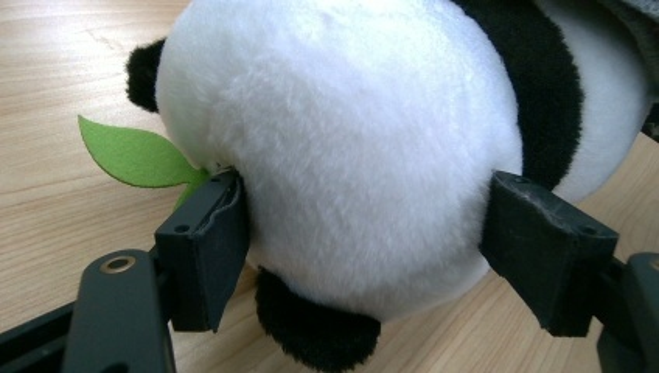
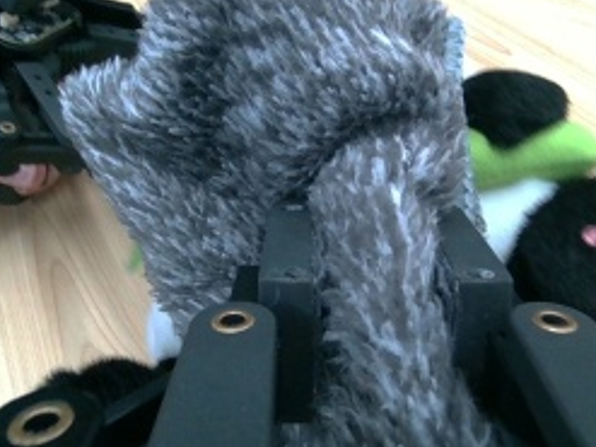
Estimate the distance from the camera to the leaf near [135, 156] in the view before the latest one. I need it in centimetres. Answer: 16.5cm.
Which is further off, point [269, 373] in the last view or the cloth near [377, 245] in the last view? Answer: The cloth near [377, 245] in the last view.
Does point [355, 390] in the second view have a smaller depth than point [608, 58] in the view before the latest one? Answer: Yep.
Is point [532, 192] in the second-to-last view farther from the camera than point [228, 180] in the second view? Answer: Nope.
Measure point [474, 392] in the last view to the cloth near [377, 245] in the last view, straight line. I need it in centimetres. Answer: 2.6cm.
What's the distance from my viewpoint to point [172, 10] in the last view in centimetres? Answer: 10.0cm.
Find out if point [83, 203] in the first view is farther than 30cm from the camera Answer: Nope.
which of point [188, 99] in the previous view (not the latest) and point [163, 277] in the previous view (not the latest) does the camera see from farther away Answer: Point [188, 99] in the previous view (not the latest).
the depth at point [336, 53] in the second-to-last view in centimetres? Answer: 9.1cm.
